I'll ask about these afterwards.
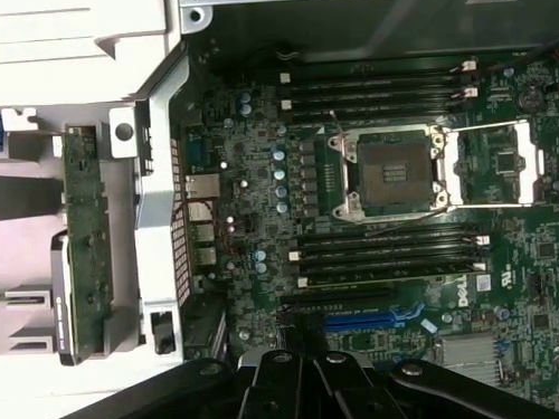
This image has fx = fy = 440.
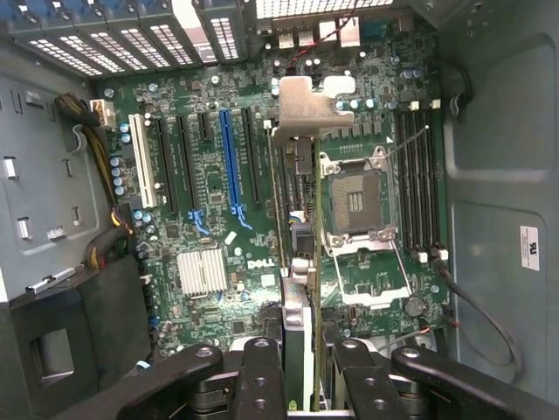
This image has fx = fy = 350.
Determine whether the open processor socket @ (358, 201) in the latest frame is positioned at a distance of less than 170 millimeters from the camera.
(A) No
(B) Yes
A
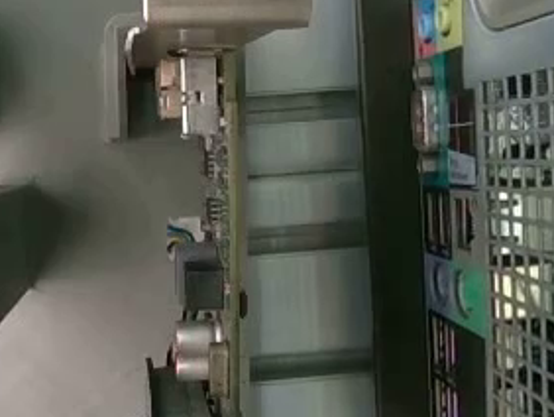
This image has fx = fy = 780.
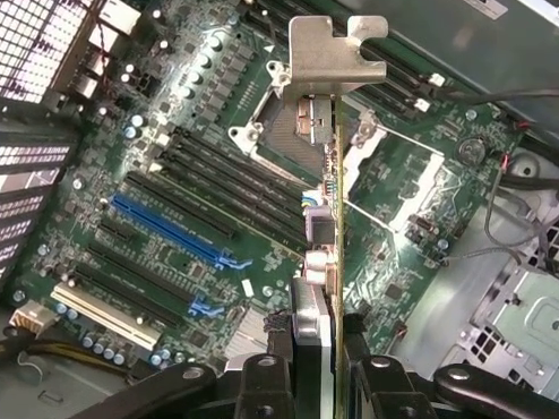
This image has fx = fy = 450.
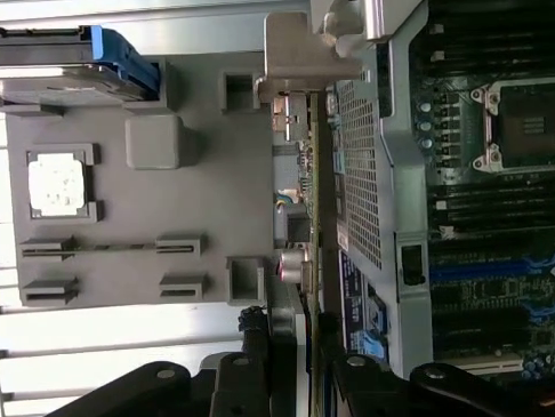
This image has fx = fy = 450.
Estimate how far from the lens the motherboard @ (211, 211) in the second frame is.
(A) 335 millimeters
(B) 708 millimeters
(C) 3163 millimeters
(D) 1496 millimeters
A
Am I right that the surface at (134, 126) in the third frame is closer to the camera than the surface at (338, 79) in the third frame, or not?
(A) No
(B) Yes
B
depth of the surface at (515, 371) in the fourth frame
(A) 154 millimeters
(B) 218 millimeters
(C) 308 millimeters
C
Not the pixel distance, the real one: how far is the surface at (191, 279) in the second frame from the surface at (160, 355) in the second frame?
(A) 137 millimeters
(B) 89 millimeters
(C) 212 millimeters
B
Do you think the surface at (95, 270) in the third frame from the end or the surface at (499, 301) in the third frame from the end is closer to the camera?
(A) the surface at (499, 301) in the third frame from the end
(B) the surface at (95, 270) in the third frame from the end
A
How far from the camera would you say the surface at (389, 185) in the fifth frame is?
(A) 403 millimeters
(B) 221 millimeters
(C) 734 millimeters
B
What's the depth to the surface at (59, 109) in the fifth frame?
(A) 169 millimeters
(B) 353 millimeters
B
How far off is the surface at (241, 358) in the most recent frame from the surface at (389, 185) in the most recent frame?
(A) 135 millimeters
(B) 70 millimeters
A
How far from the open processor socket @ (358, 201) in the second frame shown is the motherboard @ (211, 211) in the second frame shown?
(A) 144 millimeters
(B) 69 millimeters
A
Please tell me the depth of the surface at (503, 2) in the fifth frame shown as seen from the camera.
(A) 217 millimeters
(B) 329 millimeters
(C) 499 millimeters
B
